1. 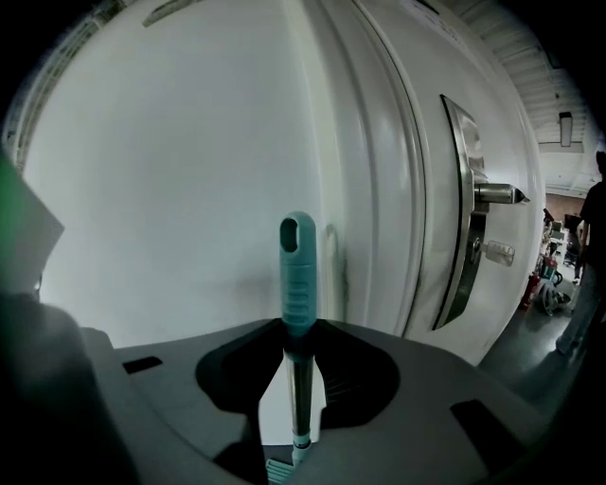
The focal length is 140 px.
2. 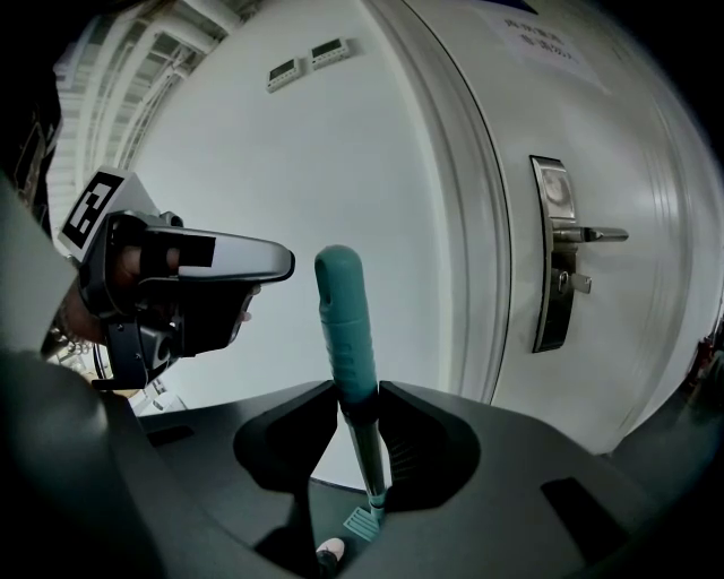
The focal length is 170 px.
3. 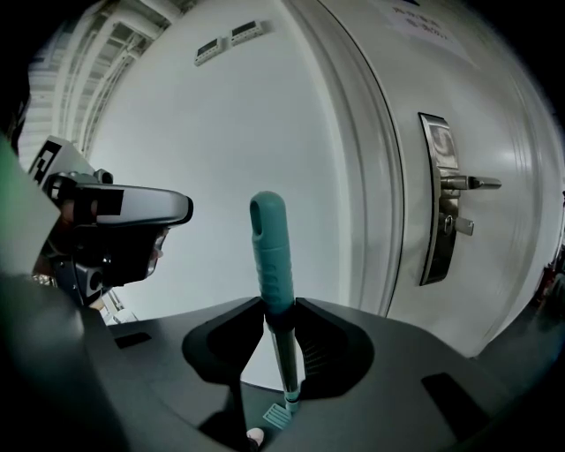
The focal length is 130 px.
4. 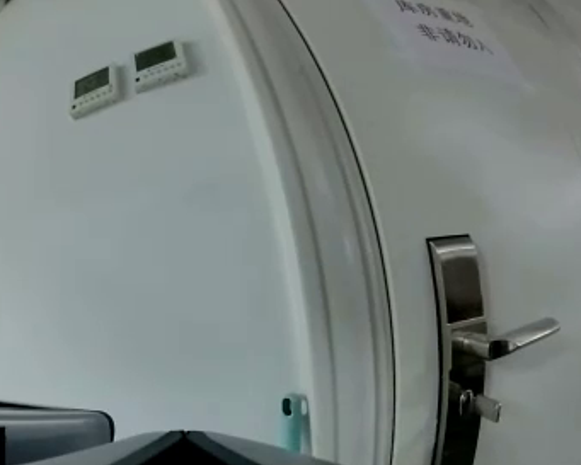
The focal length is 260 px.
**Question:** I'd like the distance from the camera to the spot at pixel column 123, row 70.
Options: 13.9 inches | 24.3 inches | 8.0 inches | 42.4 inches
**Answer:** 13.9 inches

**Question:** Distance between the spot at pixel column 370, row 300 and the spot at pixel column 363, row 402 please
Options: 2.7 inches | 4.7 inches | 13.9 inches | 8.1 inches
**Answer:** 4.7 inches

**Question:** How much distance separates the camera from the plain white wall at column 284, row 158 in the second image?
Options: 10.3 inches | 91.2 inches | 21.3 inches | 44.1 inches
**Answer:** 10.3 inches

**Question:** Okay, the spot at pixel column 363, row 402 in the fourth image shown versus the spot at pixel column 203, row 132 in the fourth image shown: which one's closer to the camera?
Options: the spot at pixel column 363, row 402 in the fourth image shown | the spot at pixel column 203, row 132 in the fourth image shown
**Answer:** the spot at pixel column 363, row 402 in the fourth image shown

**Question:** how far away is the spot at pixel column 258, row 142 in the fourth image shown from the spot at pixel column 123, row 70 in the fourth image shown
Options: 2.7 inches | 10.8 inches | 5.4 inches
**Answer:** 10.8 inches

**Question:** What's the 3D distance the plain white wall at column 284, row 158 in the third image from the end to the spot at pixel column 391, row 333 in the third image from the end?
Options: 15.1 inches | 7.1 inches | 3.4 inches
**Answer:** 15.1 inches

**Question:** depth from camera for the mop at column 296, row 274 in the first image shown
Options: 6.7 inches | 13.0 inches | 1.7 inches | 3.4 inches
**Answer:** 3.4 inches

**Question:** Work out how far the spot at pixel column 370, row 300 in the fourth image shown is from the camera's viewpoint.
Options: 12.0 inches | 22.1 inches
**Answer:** 12.0 inches

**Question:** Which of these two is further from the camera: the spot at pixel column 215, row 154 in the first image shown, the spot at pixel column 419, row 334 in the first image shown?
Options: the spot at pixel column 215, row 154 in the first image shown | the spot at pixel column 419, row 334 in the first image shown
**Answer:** the spot at pixel column 419, row 334 in the first image shown

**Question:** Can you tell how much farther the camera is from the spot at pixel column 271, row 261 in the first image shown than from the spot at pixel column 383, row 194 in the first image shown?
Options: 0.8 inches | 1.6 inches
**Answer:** 0.8 inches

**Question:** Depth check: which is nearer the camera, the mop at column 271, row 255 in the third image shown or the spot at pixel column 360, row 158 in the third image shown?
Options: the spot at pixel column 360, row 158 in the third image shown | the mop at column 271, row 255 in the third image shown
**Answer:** the mop at column 271, row 255 in the third image shown

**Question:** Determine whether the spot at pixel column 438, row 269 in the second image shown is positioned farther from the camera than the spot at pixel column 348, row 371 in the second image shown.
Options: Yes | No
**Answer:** Yes

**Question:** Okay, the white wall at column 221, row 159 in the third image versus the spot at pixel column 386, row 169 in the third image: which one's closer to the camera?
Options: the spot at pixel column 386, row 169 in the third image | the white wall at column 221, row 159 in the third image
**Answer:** the spot at pixel column 386, row 169 in the third image

